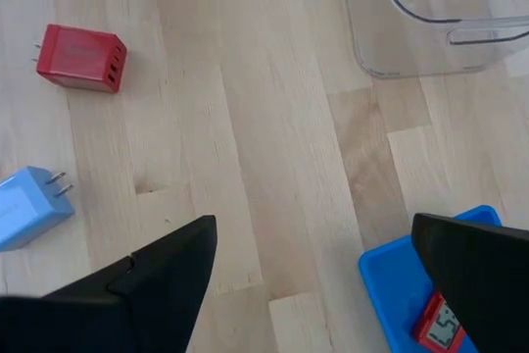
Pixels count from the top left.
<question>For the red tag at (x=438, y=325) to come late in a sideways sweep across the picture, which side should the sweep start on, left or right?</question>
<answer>Left.</answer>
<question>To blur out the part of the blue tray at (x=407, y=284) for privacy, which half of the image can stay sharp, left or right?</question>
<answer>Left.</answer>
